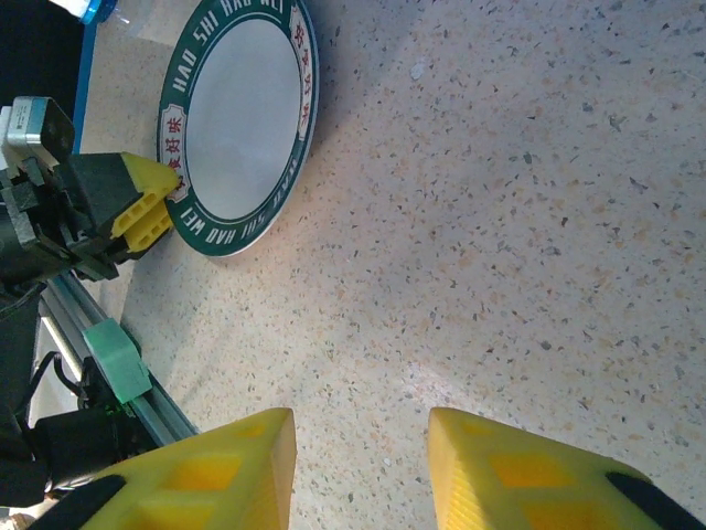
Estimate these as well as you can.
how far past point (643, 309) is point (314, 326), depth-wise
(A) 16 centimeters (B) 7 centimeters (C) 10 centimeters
(C) 10 centimeters
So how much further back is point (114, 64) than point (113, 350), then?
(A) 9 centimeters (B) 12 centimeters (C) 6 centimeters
(C) 6 centimeters
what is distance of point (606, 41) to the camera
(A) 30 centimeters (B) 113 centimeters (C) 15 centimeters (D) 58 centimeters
(C) 15 centimeters
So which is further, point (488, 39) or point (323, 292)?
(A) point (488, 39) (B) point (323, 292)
(B) point (323, 292)
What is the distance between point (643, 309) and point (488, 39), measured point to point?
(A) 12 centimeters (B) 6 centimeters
(A) 12 centimeters
